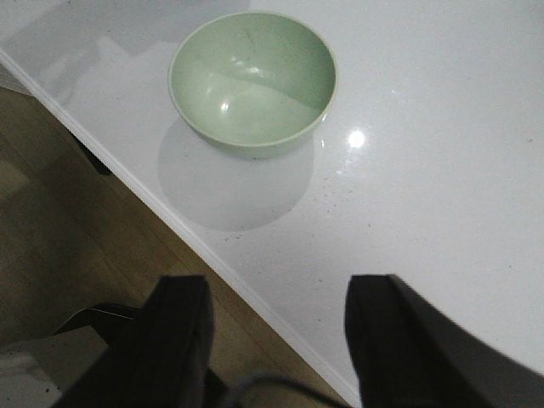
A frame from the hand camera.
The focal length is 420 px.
Operator: Pick the nearer of the surface at (232,68) and the surface at (353,359).
Robot: The surface at (353,359).
Operator: What's the range from the camera to the surface at (161,187)?
Robot: Approx. 360 millimeters.
Operator: What depth does the camera see the surface at (478,155) at?
Robot: Approx. 373 millimeters.
Operator: Taking depth into account, what's the distance between the surface at (161,187) and the surface at (478,155)?
Robot: Approx. 279 millimeters.
Operator: What's the straight distance from the surface at (533,150) over to the surface at (232,68)?
Robot: Approx. 279 millimeters.
